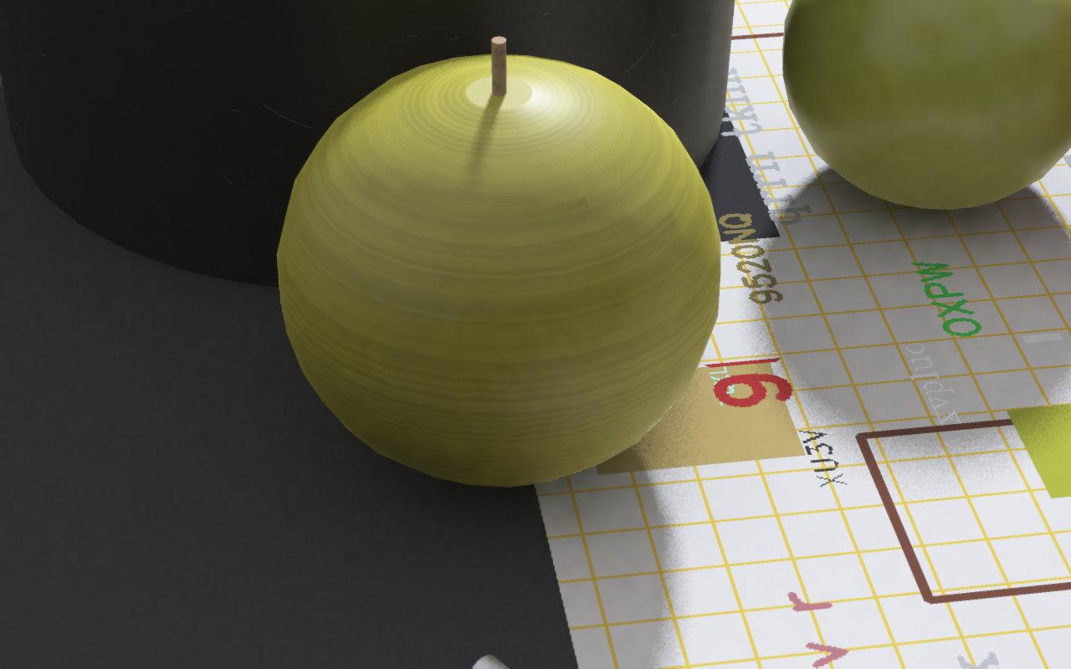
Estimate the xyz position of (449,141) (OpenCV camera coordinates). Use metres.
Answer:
(-0.014, -0.032, 0.396)

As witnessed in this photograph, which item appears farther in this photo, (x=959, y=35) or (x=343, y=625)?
(x=959, y=35)

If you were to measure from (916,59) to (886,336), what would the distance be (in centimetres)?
5.5

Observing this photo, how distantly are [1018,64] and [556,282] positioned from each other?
0.13 m

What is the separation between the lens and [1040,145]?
48.1cm

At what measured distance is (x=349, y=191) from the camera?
1.310ft

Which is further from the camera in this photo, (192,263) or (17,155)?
(17,155)

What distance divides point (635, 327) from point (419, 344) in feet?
0.12

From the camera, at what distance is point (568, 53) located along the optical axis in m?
0.47

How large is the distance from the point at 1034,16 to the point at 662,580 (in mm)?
144

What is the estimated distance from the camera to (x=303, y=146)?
0.46 metres

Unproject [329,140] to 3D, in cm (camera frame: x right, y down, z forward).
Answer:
(-3.6, -3.4, 41.4)

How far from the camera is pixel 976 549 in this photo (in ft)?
1.38

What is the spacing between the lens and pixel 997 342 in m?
0.47

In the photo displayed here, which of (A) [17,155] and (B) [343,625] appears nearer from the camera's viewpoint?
(B) [343,625]

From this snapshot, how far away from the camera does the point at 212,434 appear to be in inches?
17.61

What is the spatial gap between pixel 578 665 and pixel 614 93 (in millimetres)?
100

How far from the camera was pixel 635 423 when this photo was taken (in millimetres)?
411

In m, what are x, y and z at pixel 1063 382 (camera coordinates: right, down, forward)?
(0.103, 0.009, 0.461)

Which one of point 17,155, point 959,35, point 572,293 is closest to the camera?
point 572,293

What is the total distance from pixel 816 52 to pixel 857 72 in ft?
0.04

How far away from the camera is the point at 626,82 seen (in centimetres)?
48.0

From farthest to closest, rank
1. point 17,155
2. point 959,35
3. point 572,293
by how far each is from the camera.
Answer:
1. point 17,155
2. point 959,35
3. point 572,293
